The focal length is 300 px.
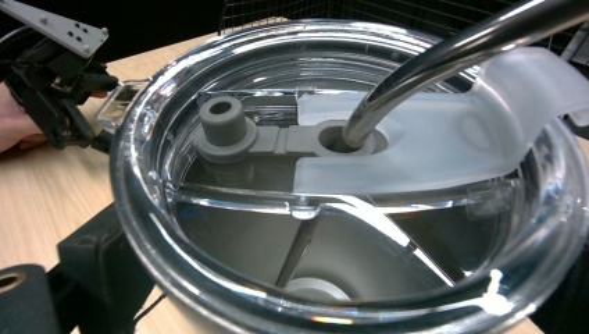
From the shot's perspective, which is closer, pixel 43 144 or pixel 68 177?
pixel 68 177

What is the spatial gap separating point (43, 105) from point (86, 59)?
59 mm

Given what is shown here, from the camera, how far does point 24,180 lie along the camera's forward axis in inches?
12.35

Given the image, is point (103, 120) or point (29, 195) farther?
point (103, 120)

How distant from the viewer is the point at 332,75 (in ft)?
0.426

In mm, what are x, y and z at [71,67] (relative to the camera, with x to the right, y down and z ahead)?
(-213, -97, 288)

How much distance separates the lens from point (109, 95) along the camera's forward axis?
36.9 centimetres

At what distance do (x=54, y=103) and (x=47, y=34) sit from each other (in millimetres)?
66

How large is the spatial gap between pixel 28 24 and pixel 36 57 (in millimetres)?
30

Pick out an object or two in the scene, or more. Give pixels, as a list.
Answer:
- clear lid (417, 146)
- bent metal straw (445, 63)
- grey stopper (222, 128)

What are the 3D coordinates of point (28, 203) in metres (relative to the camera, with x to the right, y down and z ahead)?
(-0.259, 0.035, 0.292)

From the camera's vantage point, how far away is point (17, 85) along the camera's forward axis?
28.2cm

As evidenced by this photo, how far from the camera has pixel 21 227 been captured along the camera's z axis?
0.274 m

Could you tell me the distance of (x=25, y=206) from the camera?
0.952 ft

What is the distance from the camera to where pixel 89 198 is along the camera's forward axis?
30.2cm

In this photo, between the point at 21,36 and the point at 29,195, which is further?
the point at 29,195

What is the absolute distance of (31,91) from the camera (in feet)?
0.924

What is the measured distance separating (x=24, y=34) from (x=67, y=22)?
3.5 cm
